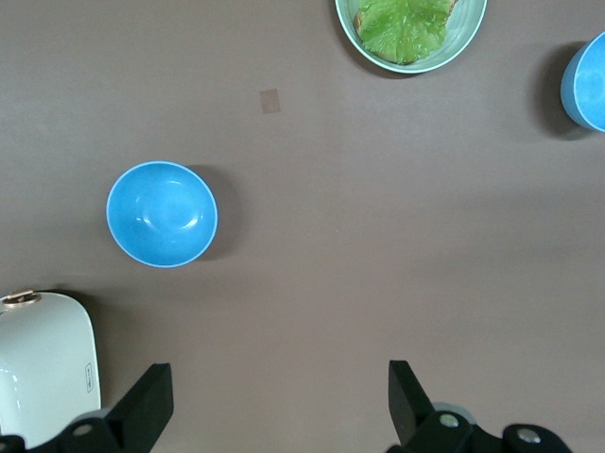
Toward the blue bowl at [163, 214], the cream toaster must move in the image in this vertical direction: up.
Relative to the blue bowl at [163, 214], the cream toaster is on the left in the image.
